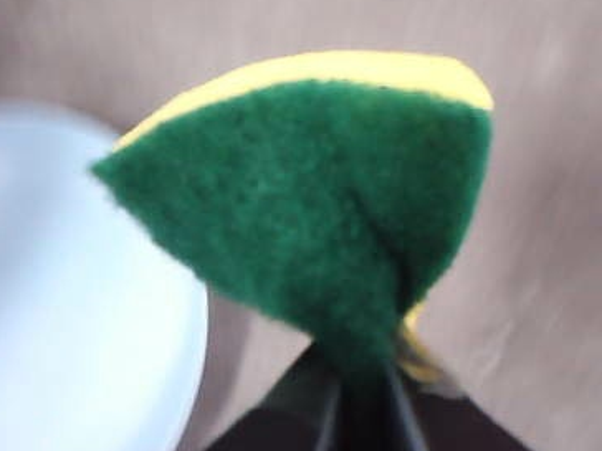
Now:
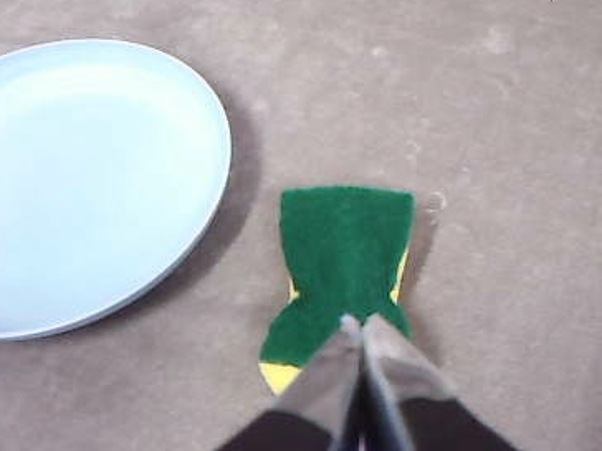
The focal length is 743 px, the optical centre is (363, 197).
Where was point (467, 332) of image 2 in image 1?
out of view
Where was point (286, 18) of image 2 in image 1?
[266, 31]
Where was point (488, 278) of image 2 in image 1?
[581, 446]
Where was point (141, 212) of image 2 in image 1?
[100, 370]
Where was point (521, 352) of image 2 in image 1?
out of view
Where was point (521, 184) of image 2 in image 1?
out of view
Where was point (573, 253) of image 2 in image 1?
out of view
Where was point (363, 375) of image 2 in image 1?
on the gripper
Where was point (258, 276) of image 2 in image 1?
out of view
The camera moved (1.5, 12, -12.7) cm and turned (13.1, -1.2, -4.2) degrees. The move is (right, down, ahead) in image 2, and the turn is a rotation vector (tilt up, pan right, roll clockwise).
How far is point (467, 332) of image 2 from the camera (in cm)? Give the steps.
Same point in image 1: out of view, so can't triangulate
Depth by eye ≈ 36.1 cm
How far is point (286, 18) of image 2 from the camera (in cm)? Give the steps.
Same point in image 1: (266, 31)
Lens distortion: small
Without the rotation = (266, 31) rotated by (-13.1, 1.2, 4.2) degrees = (290, 198)
Disparity in y = 198 − 18 = 180 px
Pixels from centre = 198 − 197 = 1 px
Depth = (focal length × move down − pixels from centre × move ahead) ÷ disparity = (743 × 12 − 1 × (-12.7)) ÷ 180 = (8916 − (-12.7)) ÷ 180 = 8928.7 ÷ 180 = 49.6 cm
